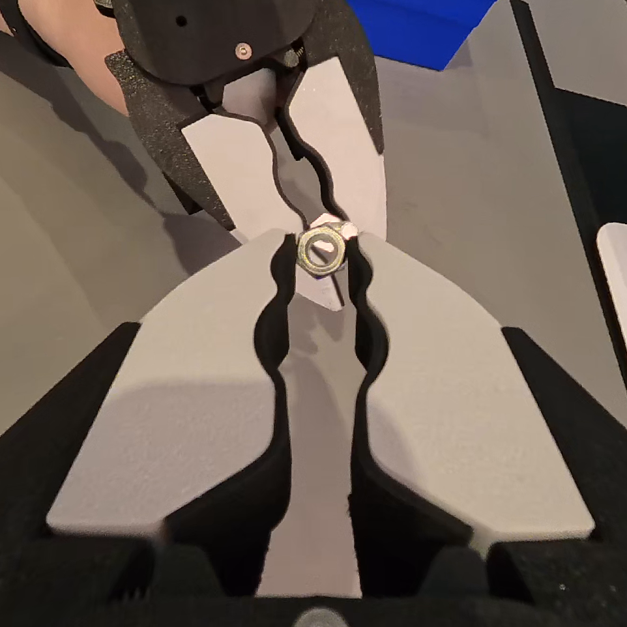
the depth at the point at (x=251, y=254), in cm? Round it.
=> 11
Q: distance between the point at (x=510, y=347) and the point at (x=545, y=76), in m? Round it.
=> 0.52
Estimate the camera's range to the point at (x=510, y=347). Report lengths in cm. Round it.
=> 9
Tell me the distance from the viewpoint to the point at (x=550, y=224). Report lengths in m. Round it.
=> 0.41
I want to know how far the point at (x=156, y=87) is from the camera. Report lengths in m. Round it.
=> 0.18
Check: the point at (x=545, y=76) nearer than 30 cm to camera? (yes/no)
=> no
